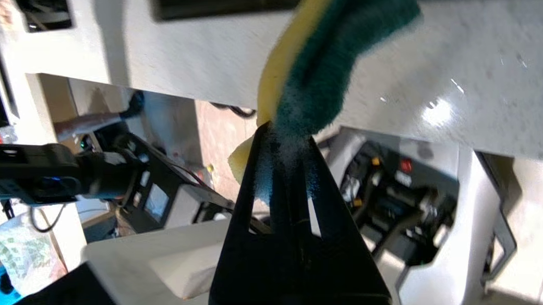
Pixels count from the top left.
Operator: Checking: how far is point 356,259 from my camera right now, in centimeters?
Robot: That's 8.3 cm.
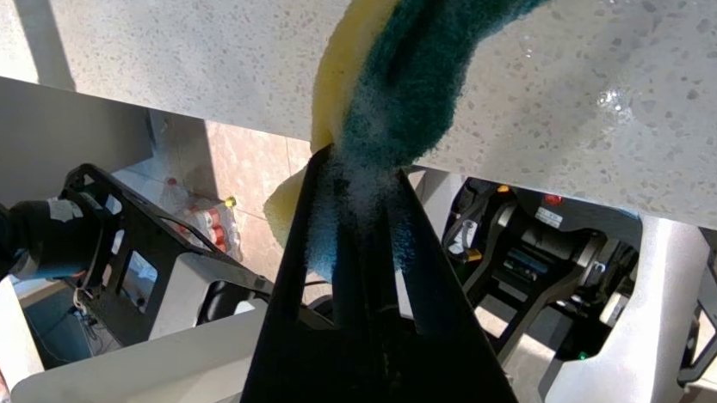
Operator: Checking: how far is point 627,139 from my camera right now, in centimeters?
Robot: That's 23.7 cm.
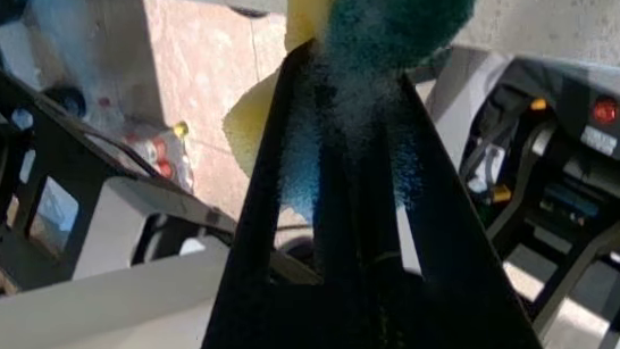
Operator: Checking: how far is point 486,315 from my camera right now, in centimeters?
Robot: That's 8.8 cm.
